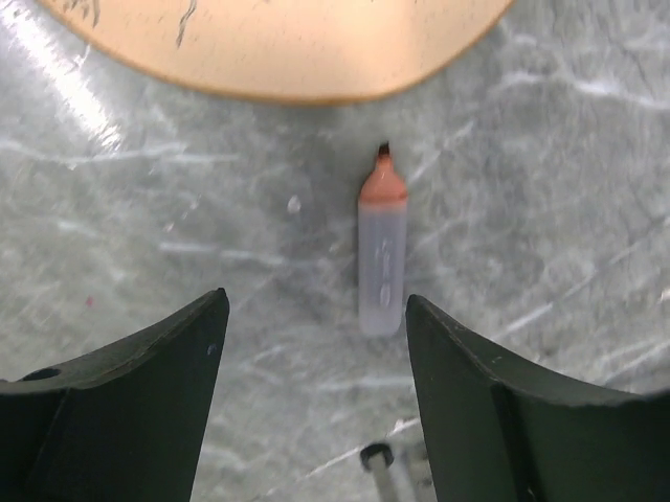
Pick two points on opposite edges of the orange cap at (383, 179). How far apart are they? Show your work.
Actual span ~ 2.8 cm
Edge pixels: (383, 143), (383, 204)
Apparent span = 204 - 143 = 61 px
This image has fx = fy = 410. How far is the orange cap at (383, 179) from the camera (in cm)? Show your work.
Distance from the camera = focal length * actual span / apparent span = 410 * 2.8 / 61 = 18.8 cm
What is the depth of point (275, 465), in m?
0.278
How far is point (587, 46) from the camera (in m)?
0.186
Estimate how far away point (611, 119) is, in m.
0.205
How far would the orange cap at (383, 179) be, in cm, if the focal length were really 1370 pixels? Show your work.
Distance from the camera = focal length * actual span / apparent span = 1370 * 2.8 / 61 = 62.9 cm
